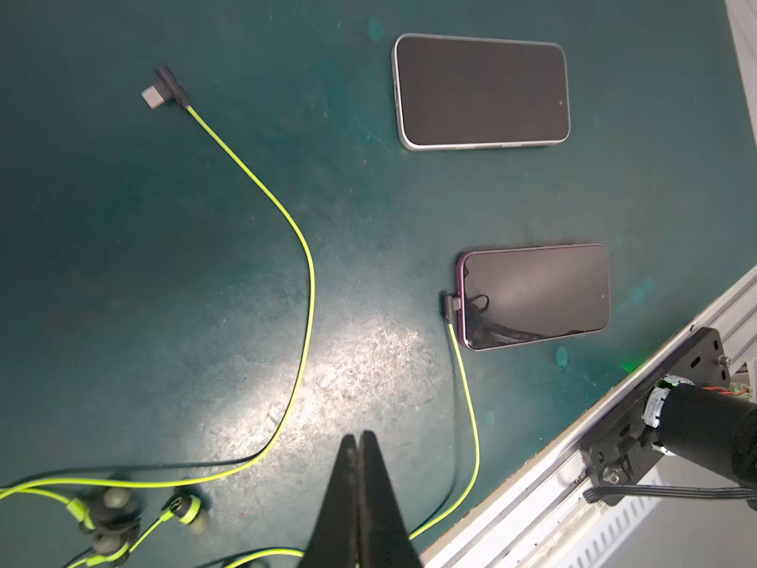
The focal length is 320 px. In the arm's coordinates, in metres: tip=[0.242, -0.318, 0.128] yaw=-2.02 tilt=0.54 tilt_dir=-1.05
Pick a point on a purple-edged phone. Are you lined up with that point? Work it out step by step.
Purple-edged phone: pixel (533, 294)
Going straight down, the gripper lands at: (298, 351)
Offset right in the image ≈ 0.192 m
Offset up in the image ≈ 0.028 m
Image right, in the arm's axes = (cos(yaw), sin(yaw)) = (cos(-2.02), sin(-2.02)) = (-0.434, -0.901)
Image up, in the arm's axes = (-sin(yaw), cos(yaw)) = (0.901, -0.434)
Move = offset right × image right + offset up × image up = 0.192 × (-0.434, -0.901) + 0.028 × (0.901, -0.434) = (-0.058, -0.185) m
Goal = tip + move = (0.242, -0.318) + (-0.058, -0.185) = (0.184, -0.503) m
Length of the move = √((-0.058)² + (-0.185)²) = 0.194 m
Lined up (within 0.02 m)? 0.194 ≥ 0.02, so no
